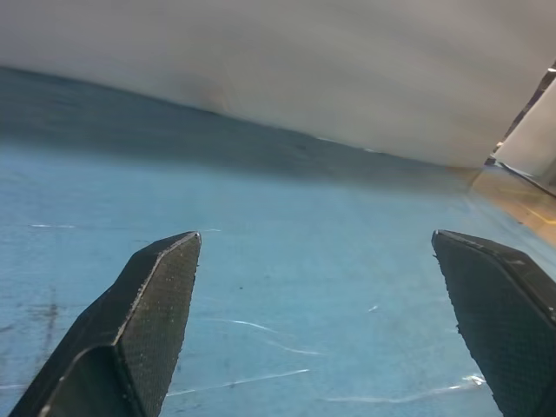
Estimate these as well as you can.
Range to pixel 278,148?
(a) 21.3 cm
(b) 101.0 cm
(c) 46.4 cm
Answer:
c
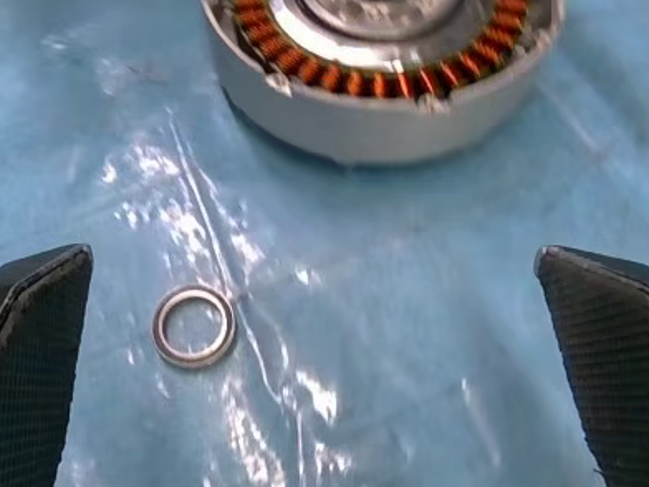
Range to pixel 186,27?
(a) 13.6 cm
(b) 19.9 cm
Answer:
b
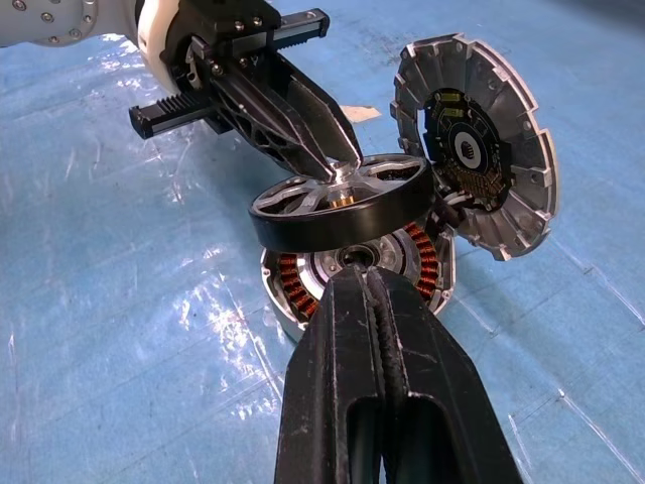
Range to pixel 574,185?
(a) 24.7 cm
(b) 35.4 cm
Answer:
a
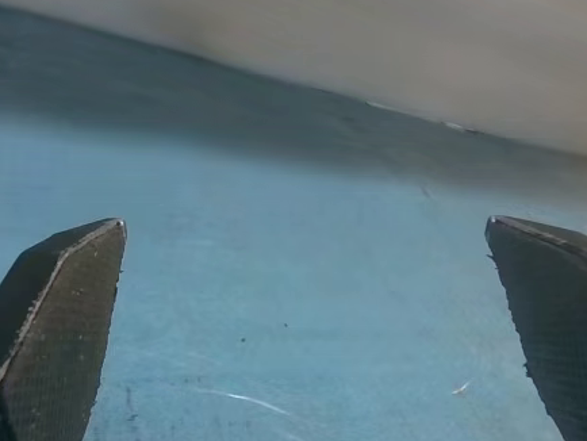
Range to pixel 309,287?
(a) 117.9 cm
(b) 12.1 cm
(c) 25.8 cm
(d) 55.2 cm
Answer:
c
